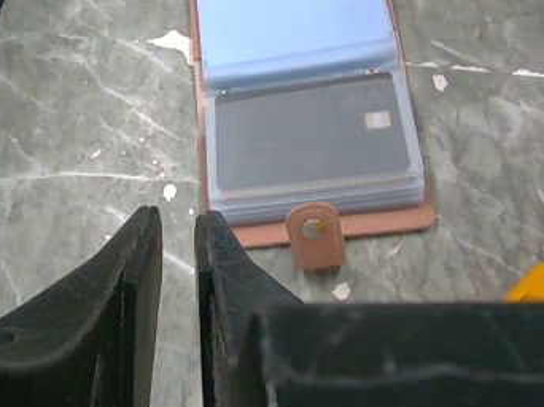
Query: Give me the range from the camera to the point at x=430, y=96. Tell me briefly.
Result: The camera is 308 mm from the point at x=430, y=96.
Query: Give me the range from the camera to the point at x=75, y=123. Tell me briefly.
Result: The camera is 325 mm from the point at x=75, y=123.
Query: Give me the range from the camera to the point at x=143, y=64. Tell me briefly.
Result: The camera is 331 mm from the point at x=143, y=64.
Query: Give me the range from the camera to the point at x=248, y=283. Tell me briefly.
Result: The camera is 98 mm from the point at x=248, y=283.
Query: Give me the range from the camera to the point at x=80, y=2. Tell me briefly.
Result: The camera is 349 mm from the point at x=80, y=2.
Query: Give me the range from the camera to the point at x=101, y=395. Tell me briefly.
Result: The camera is 71 mm from the point at x=101, y=395.
